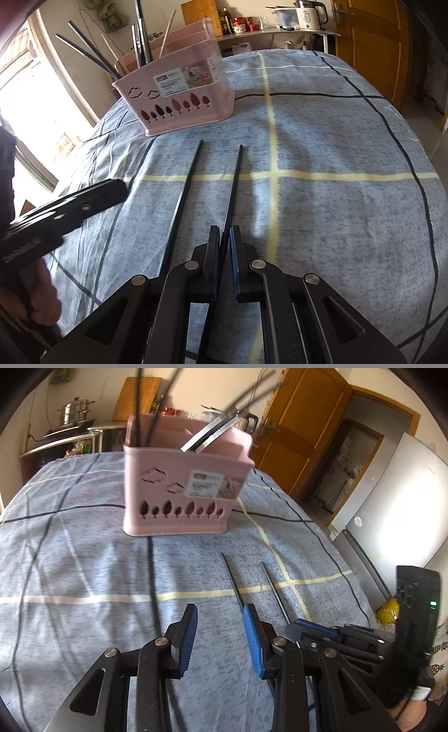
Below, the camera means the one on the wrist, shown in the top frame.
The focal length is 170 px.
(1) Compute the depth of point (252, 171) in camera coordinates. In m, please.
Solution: about 0.153 meters
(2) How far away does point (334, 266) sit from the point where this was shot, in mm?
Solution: about 91 millimeters
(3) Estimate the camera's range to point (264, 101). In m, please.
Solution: about 0.215 meters
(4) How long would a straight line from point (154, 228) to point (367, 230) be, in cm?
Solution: about 18.3 centimeters
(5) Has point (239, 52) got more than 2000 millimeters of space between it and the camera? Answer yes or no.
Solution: no
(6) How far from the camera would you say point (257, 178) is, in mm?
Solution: about 147 millimeters
